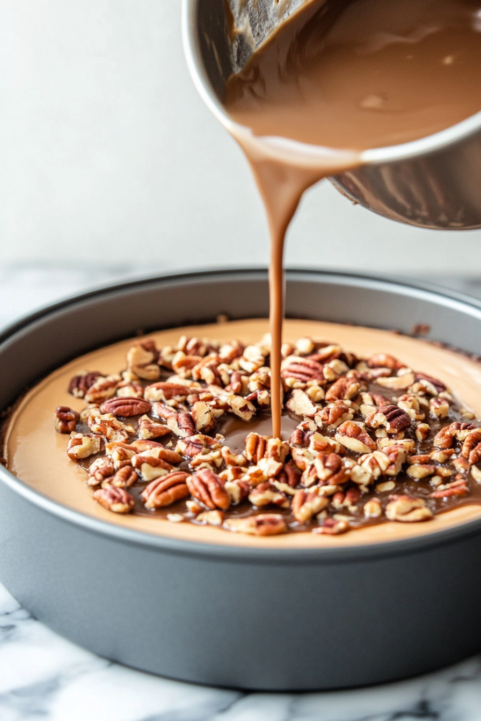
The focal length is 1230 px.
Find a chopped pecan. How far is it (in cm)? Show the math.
Position in the image: (258, 525)
Edge pixels: (224, 525), (285, 524)
Size in the image = √((285 - 224)² + (525 - 524)²) = 61 px
Actual size ≈ 2.8 cm
Depth = focal length × actual size / size in the image = 1230 × 2.8 / 61 = 56.5 cm
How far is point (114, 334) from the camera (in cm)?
75.3
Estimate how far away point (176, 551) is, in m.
0.491
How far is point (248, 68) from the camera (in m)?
0.605
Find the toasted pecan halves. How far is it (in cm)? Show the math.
Position in the image: (125, 406)
Edge pixels: (100, 406), (151, 406)
Size in the image = 151 - 100 = 51 px
Actual size ≈ 2.7 cm
Depth = focal length × actual size / size in the image = 1230 × 2.7 / 51 = 65.1 cm
